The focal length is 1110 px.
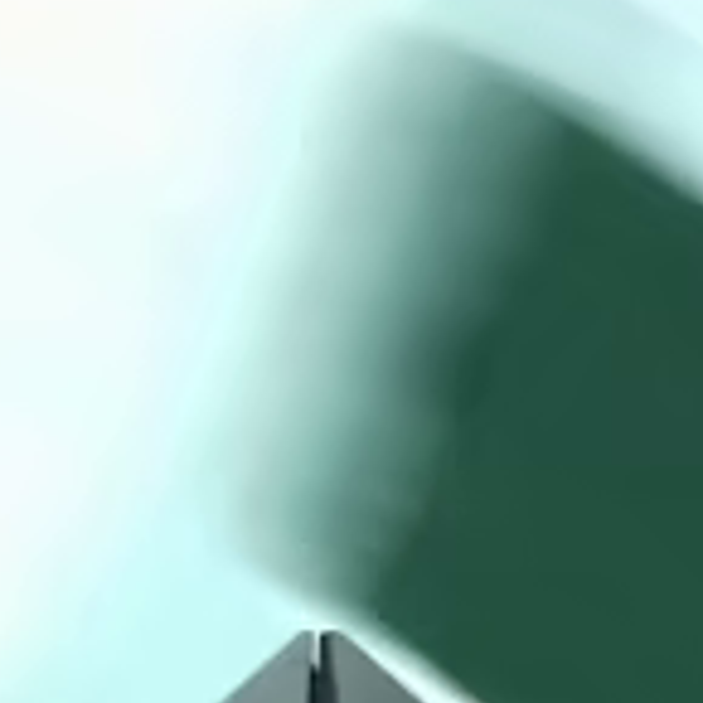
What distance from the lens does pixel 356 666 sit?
17.2cm

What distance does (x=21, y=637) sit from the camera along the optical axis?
0.469 metres

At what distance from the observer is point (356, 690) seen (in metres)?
0.162

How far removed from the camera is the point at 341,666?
0.172m
